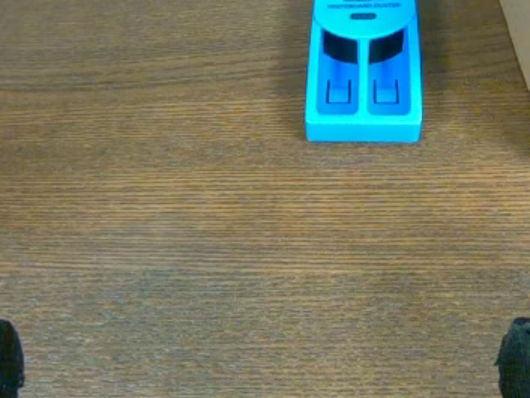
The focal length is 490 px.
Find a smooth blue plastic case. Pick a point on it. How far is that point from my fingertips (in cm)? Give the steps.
Where the fingertips would meet: at (260, 343), depth ~ 9.5 cm
Smooth blue plastic case: at (365, 86), depth ~ 22.6 cm
Forward = object depth - fingertip depth = 22.6 - 9.5 = 13.1 cm
Right of the fingertips ~ 4.7 cm
Down from the fingertips ~ -7.3 cm
Distance = sqrt(forward**2 + right**2 + down**2) = sqrt(13.1**2 + 4.7**2 + (-7.3)**2) = 15.7 cm
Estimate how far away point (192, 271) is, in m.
0.214
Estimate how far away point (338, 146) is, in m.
0.237
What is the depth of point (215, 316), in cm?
20.2
